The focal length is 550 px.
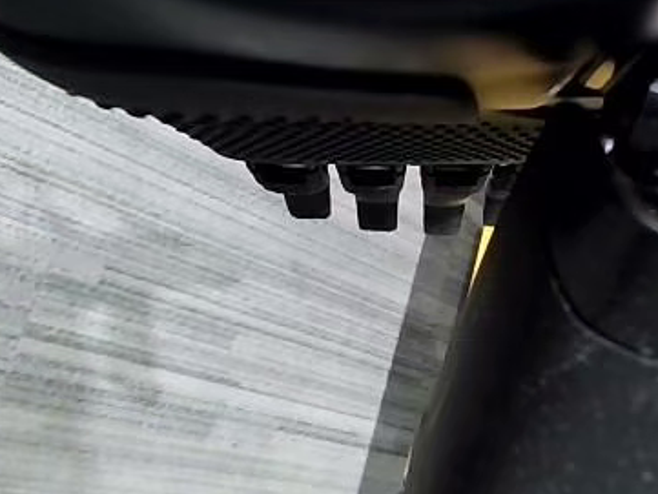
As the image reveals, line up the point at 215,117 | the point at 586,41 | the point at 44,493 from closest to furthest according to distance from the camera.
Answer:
1. the point at 586,41
2. the point at 215,117
3. the point at 44,493

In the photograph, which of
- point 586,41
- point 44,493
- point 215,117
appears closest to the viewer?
point 586,41

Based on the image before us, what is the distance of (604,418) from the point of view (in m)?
0.059

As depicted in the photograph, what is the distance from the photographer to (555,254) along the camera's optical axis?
0.059 metres

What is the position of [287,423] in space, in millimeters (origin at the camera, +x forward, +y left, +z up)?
(657, 47, -207)

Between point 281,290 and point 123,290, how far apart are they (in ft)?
0.546

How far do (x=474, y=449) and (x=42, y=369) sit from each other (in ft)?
1.865

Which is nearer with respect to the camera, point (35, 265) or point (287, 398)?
point (35, 265)

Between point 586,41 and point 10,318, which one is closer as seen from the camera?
point 586,41

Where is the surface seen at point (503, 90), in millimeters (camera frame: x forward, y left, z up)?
(61, -20, 18)

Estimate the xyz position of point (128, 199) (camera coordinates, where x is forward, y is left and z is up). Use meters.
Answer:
(0.605, 0.199, 0.047)

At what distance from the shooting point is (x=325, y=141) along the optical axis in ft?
0.340

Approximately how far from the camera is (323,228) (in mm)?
707

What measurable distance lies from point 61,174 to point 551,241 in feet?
1.955

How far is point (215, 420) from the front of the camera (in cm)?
61.9

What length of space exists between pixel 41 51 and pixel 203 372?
1.910ft

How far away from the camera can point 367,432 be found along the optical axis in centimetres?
70.3

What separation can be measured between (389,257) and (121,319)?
0.328 metres

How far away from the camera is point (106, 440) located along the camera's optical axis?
57.3 centimetres

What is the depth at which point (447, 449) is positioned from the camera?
7.4cm

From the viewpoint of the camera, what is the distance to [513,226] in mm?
66

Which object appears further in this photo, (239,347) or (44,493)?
(239,347)

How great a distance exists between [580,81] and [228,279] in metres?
0.603
